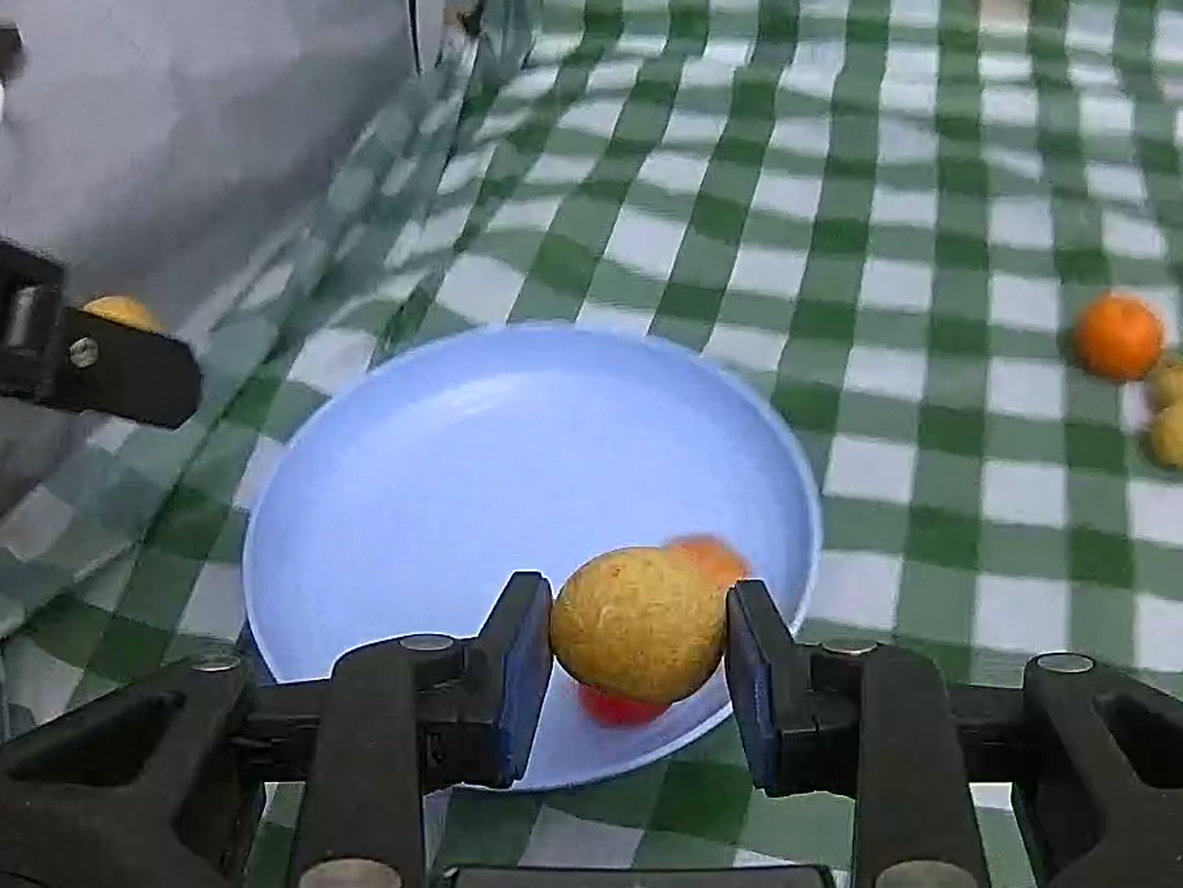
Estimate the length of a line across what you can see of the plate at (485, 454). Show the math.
Physical span ≈ 20.0 cm
Edges: (251, 518), (806, 462)
Apparent span = √((806 - 251)² + (518 - 462)²) = 558 px
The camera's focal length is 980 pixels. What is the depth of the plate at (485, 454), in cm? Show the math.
Depth = focal length · physical span / apparent span = 980 · 20.0 / 558 = 35.1 cm
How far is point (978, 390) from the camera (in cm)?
39.6
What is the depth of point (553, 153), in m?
0.534
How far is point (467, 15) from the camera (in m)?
0.629
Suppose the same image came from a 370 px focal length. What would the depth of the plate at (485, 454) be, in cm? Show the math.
Depth = focal length · physical span / apparent span = 370 · 20.0 / 558 = 13.3 cm
